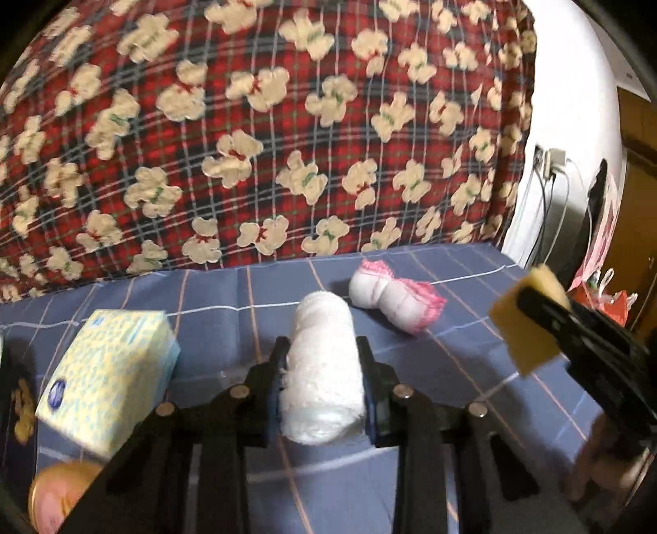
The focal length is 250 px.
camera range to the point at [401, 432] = 0.063 meters
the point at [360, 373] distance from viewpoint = 0.090 meters
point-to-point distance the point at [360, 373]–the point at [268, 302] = 0.214 meters
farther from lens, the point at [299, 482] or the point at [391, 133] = the point at [391, 133]
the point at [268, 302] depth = 0.290 meters
